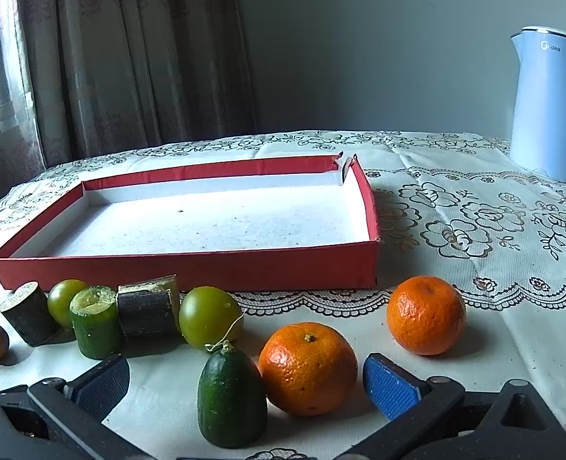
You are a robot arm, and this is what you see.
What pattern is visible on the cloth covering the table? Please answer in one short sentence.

The cloth has a pattern of outlined flowers with decorative scalloped bands.

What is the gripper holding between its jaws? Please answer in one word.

Nothing

Looking from the camera, how much further away is the empty red tray near 182,270 than the spot at 142,413 (millimeters)? Number only.

74

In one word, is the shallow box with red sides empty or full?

Empty

How far away does the spot at 186,216 sit from the point where this was shot (millimeters)? Number only.

349

What's the distance to the spot at 310,11 from the camera position (millimeters)? Number only.

1095

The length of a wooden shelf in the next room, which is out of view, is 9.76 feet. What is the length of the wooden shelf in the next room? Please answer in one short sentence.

The wooden shelf is 9.76 feet long.

